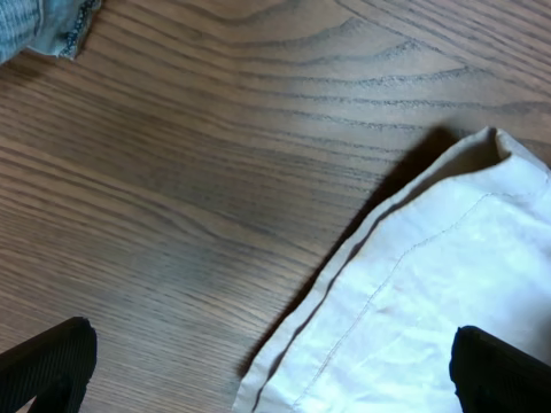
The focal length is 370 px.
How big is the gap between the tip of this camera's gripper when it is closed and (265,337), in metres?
0.15

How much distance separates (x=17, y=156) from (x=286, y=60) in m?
0.15

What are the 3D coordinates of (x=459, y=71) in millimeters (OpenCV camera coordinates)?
(96, -70, 192)

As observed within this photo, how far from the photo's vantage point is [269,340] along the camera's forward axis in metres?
0.24

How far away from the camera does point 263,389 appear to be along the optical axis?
24.9 cm

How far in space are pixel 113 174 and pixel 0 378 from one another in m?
0.16

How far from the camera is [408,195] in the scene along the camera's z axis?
20.8 cm

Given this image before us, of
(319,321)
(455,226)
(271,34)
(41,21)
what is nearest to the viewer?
(41,21)

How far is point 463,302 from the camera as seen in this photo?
22.9 centimetres

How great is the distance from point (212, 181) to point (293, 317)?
0.322 feet

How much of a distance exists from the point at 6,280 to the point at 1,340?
1.72 inches

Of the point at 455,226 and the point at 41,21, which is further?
the point at 455,226

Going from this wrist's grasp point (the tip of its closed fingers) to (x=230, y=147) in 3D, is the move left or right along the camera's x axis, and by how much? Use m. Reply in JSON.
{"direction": "left", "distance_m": 0.024}

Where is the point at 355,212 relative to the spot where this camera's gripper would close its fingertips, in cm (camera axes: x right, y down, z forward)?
(4.6, -3.0, 11.8)

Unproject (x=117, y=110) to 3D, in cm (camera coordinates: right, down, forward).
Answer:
(-8.3, -5.1, 19.6)

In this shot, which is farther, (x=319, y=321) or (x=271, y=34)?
(x=319, y=321)

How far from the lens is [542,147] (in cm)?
20.4

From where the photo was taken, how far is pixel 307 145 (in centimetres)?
20.3

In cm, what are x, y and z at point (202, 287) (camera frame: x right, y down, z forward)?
(-4.4, 4.9, 22.6)

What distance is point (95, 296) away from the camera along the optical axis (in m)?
0.23

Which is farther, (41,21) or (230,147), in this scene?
(230,147)

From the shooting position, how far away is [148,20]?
0.18 m

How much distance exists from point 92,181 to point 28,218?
0.150 feet

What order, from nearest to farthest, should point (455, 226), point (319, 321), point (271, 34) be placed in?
point (271, 34) → point (455, 226) → point (319, 321)

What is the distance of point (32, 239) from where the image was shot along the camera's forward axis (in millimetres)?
217

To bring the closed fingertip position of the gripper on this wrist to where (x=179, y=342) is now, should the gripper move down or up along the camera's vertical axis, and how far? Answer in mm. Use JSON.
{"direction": "down", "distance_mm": 53}

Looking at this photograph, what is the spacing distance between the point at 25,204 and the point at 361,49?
20.2cm
